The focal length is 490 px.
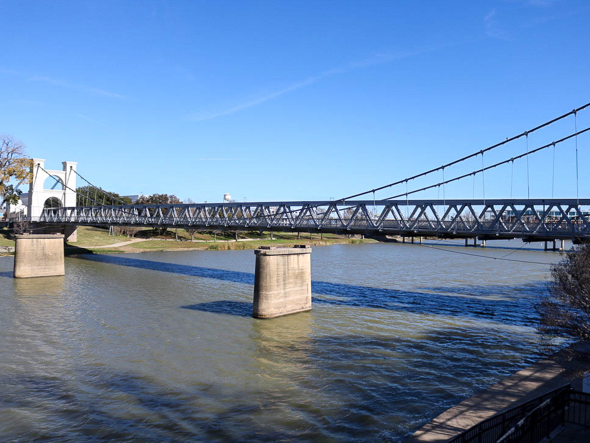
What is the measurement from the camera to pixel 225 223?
47083mm

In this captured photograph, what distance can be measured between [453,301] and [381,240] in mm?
6866

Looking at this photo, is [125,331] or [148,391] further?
[125,331]

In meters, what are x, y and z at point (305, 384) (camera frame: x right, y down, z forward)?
(0.37, 5.73, 17.20)

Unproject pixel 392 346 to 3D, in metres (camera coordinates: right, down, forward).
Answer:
(4.49, 5.71, 22.33)

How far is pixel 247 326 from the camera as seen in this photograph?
2632 centimetres

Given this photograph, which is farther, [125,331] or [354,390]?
[125,331]

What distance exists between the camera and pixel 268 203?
4270 cm

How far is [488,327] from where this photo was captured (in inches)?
1043

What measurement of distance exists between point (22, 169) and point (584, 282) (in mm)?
80203

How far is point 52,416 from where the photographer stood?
1448 centimetres

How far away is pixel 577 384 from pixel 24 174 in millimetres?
80197

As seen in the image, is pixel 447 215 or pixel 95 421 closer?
pixel 95 421

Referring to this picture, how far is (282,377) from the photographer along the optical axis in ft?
59.2

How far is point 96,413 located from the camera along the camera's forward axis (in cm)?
1472

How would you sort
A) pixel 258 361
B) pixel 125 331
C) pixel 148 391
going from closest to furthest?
pixel 148 391, pixel 258 361, pixel 125 331

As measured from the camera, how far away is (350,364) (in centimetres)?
1945

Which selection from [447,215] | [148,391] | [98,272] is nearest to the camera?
[148,391]

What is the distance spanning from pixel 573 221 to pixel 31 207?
78962 millimetres

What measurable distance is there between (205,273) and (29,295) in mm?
17523

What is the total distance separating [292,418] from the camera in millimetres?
14489

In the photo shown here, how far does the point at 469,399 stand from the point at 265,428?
6.35 metres

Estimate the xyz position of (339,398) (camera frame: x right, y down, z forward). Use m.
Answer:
(1.46, 5.77, 15.96)
